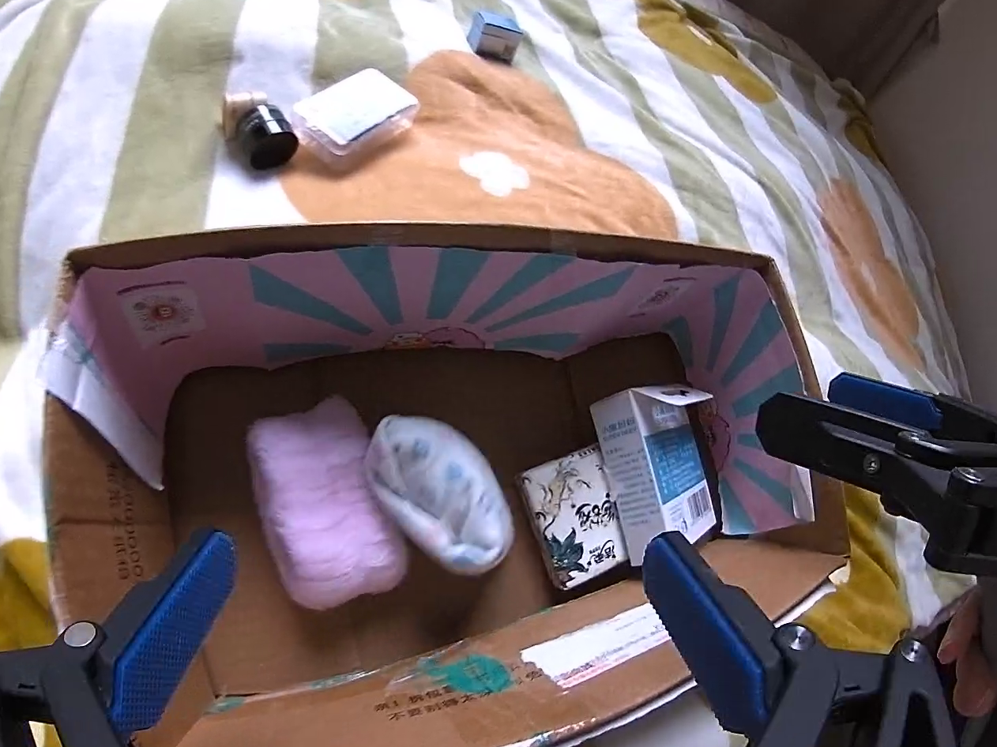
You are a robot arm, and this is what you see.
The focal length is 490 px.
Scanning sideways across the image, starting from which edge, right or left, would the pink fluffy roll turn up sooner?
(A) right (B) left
(B)
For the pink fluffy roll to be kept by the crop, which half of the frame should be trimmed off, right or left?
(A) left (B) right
(B)
